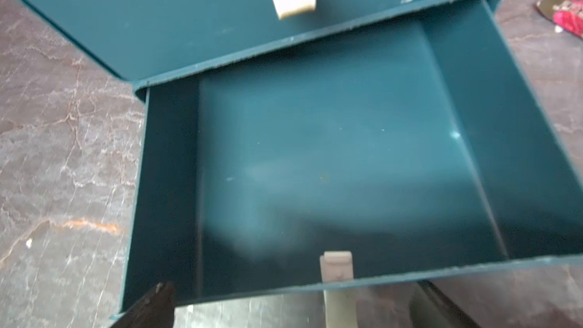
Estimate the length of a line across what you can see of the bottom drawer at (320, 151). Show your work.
Real span ≈ 18.8 cm
Endpoints: (140, 171), (550, 127)
Span in pixels = sqrt((550 - 140)^2 + (171 - 127)^2) = 412 px
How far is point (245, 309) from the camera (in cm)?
15.7
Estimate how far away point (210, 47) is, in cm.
12.5
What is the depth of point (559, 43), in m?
0.176
